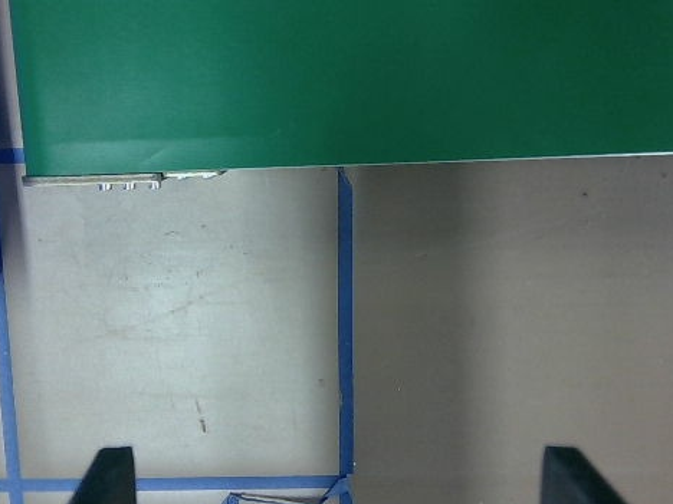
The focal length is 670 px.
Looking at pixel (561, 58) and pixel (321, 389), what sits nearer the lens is pixel (561, 58).
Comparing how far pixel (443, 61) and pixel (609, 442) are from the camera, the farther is pixel (609, 442).
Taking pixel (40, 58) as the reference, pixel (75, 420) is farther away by 12 cm.
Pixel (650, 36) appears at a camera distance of 37 cm.
